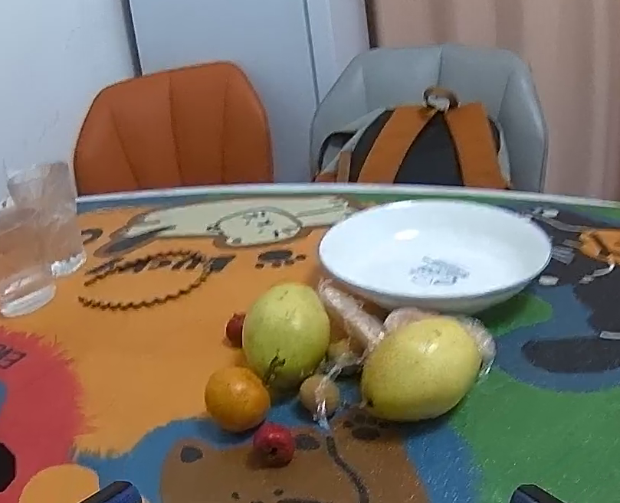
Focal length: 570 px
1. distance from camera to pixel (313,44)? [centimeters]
132.4 centimeters
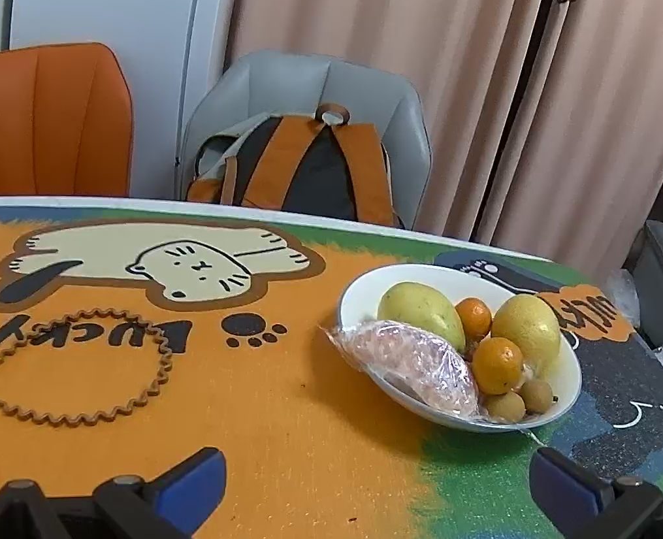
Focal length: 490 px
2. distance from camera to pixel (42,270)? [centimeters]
41.8 centimeters
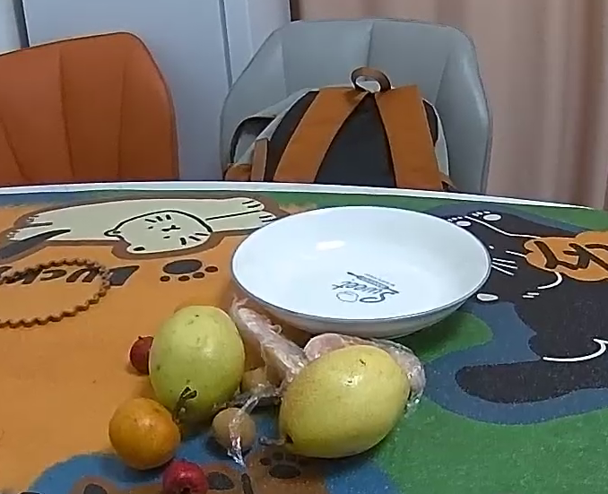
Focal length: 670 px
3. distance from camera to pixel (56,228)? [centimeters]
74.5 centimeters
